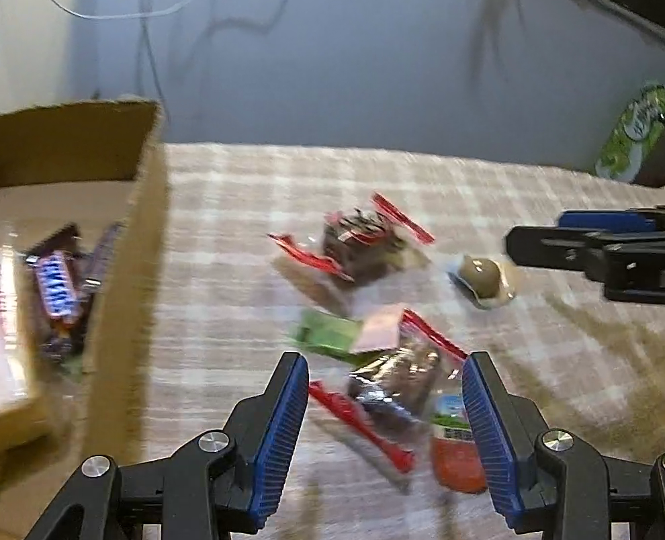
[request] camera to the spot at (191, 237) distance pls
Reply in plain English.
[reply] I'd estimate 0.249 metres.
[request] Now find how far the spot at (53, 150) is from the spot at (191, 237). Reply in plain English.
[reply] Close to 0.136 metres.
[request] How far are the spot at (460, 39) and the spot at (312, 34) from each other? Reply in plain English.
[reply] It comes to 0.269 metres.
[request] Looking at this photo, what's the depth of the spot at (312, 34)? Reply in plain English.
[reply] Roughly 0.622 metres.
